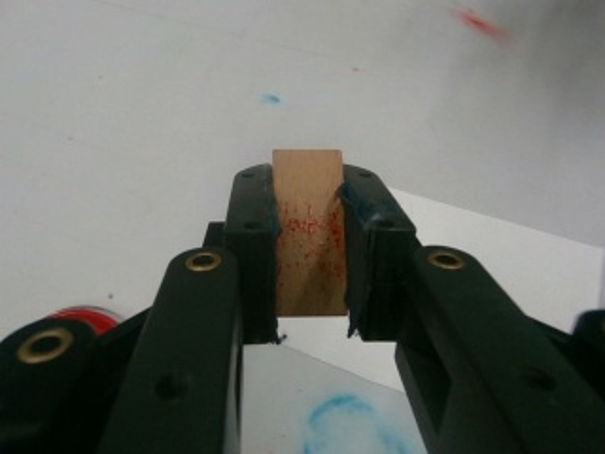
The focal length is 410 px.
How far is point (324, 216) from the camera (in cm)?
10.0
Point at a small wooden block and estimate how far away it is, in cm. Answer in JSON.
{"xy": [311, 174], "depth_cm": 10.2}
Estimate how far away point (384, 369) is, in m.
0.195
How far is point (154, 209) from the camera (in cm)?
24.4
